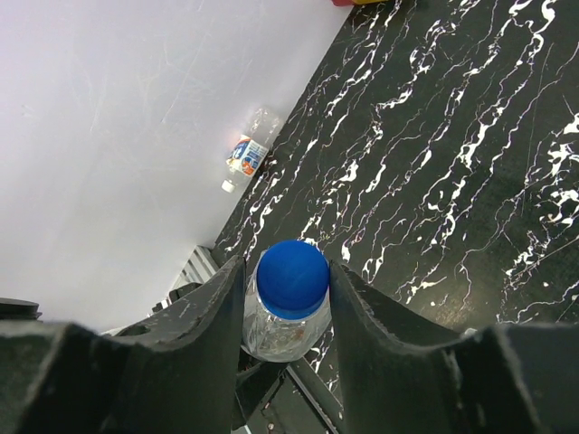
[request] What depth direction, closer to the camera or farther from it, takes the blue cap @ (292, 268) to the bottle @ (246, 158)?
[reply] farther
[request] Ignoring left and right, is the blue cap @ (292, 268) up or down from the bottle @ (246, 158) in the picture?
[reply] down
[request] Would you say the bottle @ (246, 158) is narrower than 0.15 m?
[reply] Yes.
